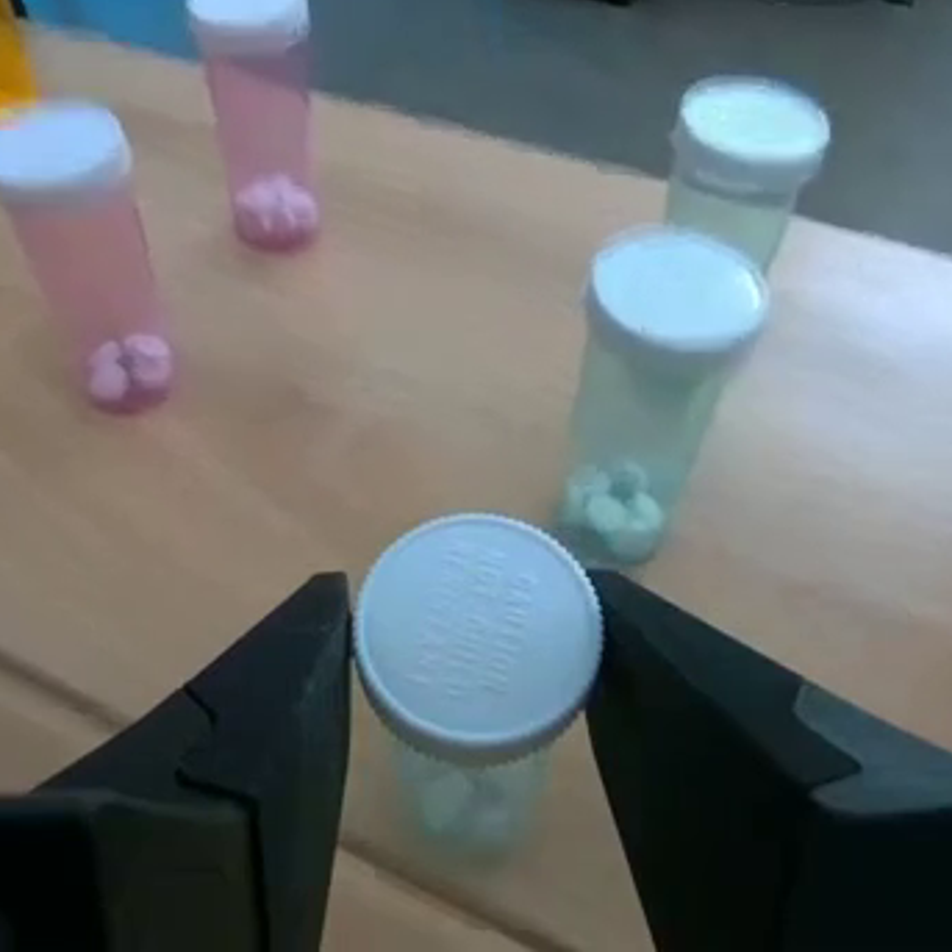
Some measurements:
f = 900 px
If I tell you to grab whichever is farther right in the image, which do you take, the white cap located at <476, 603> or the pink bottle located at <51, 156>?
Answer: the white cap
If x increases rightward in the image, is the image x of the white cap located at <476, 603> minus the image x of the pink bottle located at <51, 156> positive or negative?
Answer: positive
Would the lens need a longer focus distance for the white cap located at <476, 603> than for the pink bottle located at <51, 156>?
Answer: no
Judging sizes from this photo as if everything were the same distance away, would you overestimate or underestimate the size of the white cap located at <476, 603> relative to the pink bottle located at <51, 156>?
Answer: overestimate
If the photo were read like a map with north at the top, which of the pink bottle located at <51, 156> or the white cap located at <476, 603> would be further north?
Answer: the pink bottle
